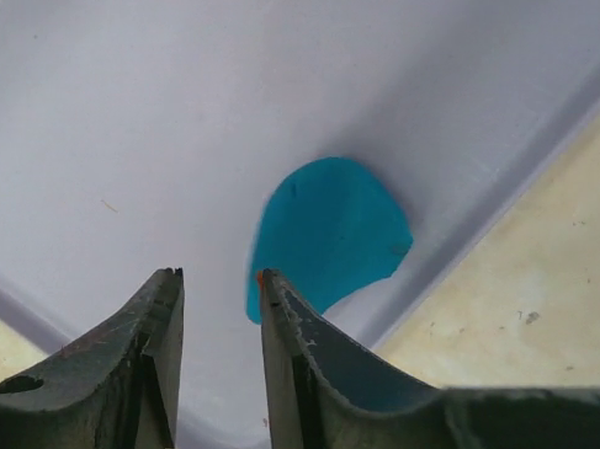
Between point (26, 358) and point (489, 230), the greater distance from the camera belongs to point (26, 358).
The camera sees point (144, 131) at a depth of 218 mm.
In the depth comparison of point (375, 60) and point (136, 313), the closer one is point (136, 313).
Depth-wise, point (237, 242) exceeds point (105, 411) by 165 mm.
